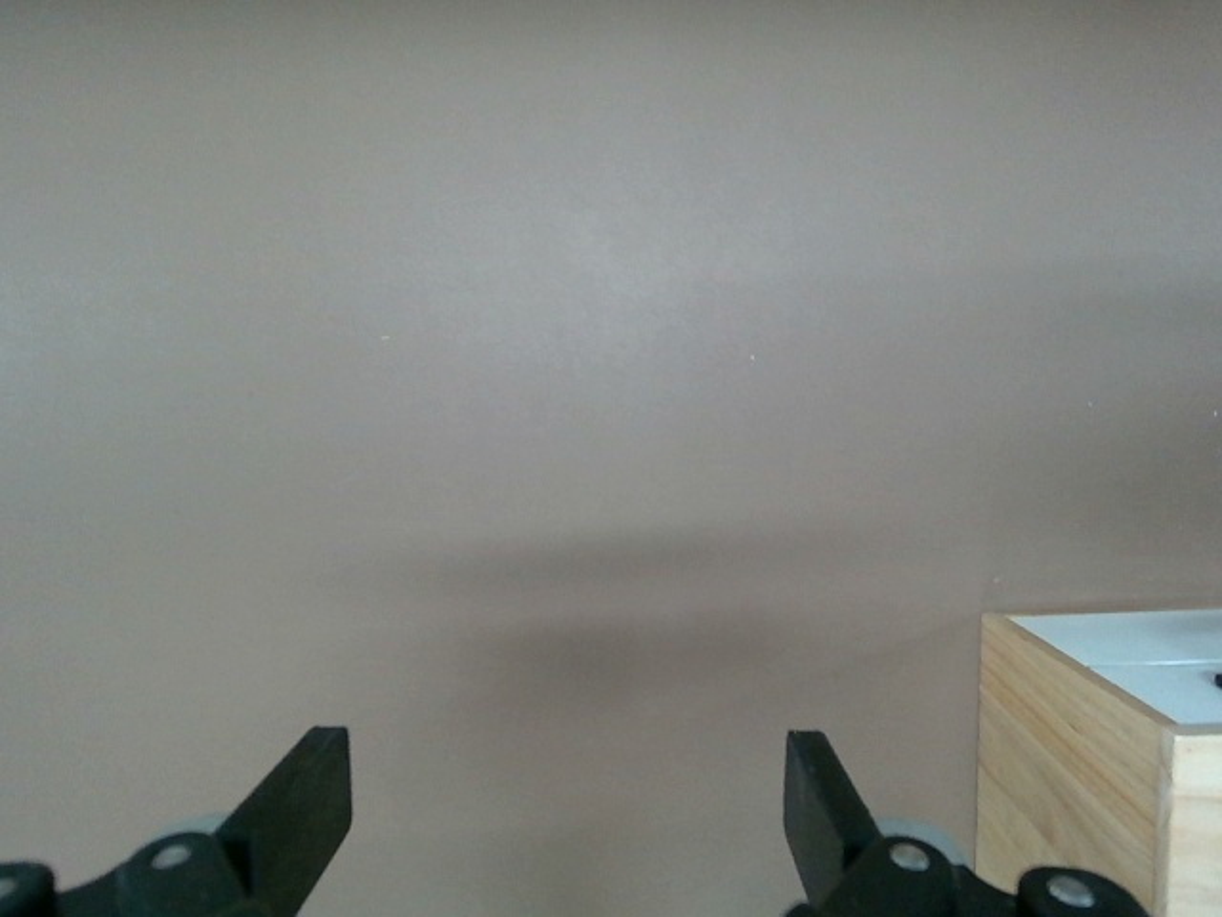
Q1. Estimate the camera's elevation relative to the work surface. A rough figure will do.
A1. 553 millimetres

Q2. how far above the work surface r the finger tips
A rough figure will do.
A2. 399 millimetres

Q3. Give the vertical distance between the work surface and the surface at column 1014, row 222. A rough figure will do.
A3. 0 millimetres

